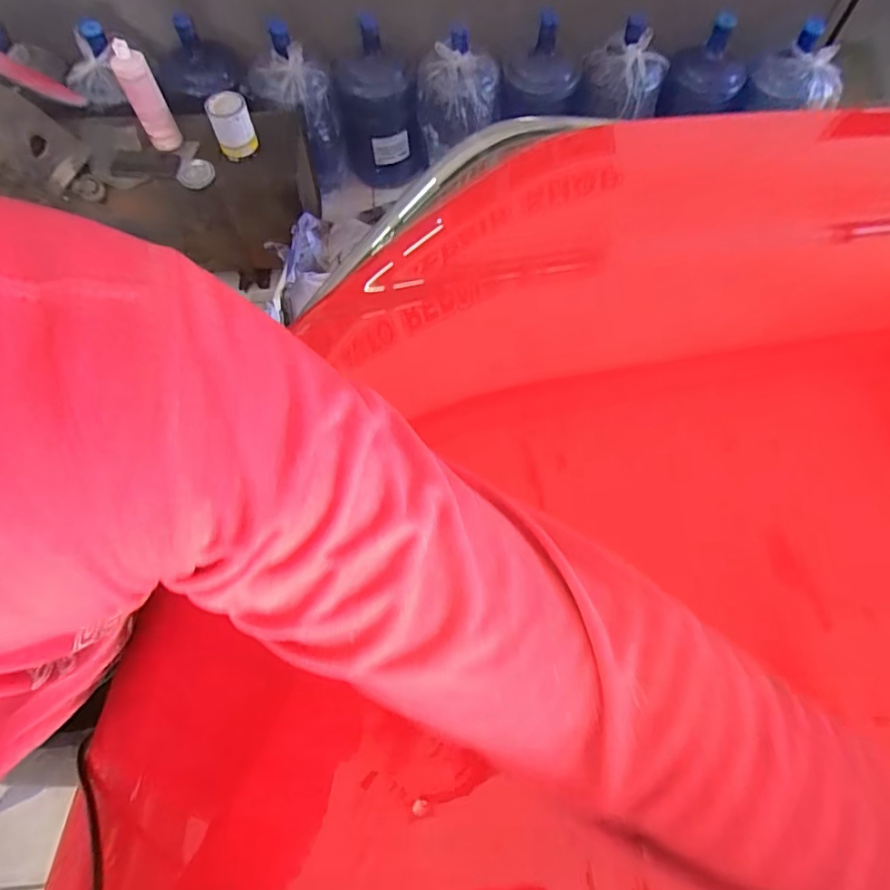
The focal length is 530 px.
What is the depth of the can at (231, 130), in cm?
138.1
